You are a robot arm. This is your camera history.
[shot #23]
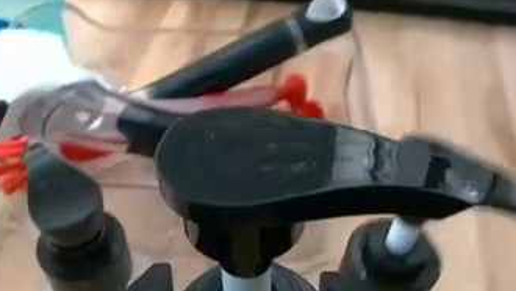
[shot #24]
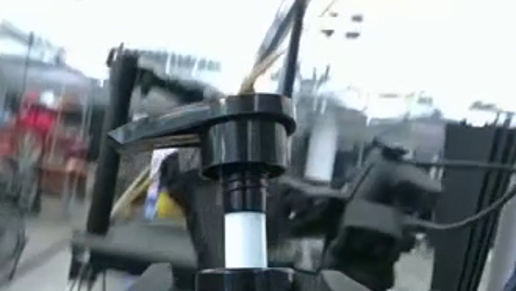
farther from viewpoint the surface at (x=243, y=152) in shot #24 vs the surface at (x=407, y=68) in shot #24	The surface at (x=407, y=68) in shot #24.
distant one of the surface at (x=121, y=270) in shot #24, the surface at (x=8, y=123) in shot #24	The surface at (x=8, y=123) in shot #24.
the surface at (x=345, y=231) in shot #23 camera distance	387 mm.
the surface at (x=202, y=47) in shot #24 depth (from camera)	4727 mm.
